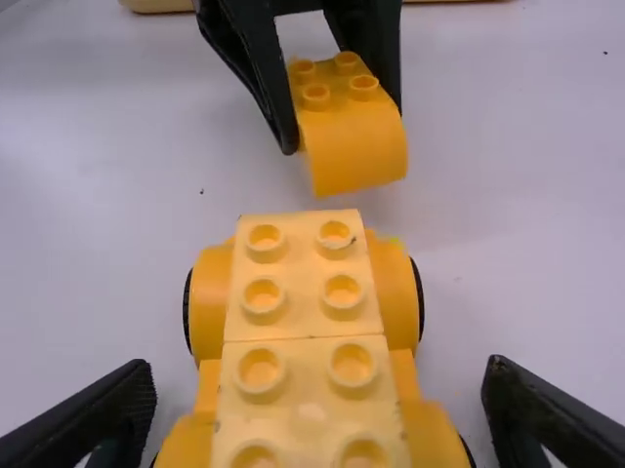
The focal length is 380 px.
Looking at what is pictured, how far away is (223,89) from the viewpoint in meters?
0.23

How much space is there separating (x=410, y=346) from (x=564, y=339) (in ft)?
0.19

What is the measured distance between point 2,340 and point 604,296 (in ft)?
0.64

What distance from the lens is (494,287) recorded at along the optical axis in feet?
0.42

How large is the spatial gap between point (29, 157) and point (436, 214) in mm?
195

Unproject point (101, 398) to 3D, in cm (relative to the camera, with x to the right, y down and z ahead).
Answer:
(-4.1, 3.1, 7.3)

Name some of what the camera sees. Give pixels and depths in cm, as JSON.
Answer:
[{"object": "curved yellow block", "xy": [352, 145], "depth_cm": 11.9}]

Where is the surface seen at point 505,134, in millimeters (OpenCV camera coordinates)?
(98, -53, 194)

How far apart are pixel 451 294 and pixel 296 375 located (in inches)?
3.02

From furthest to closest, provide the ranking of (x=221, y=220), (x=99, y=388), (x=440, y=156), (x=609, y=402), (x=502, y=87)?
1. (x=502, y=87)
2. (x=440, y=156)
3. (x=221, y=220)
4. (x=609, y=402)
5. (x=99, y=388)

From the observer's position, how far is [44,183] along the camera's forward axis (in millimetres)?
173

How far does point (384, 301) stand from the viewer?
3.53 inches

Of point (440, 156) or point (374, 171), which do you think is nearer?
point (374, 171)

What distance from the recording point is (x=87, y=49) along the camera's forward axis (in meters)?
0.29

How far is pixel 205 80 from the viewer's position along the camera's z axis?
24.4 centimetres

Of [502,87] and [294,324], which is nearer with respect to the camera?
[294,324]

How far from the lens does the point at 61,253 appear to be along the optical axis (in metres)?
0.14

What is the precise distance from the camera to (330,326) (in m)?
0.07
